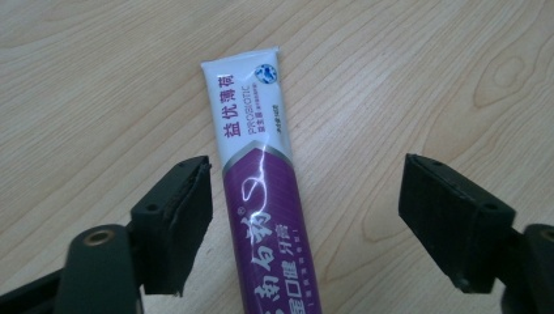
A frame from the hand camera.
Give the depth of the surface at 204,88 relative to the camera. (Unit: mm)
Approx. 168 millimeters.
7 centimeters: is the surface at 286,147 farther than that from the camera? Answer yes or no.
Yes.
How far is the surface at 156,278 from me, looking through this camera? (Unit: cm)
Approx. 6.9 centimeters.
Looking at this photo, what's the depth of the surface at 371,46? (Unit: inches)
Approx. 6.8 inches.
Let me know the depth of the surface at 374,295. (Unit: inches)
Approx. 5.2 inches.
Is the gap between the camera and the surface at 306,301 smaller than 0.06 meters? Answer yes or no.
No.
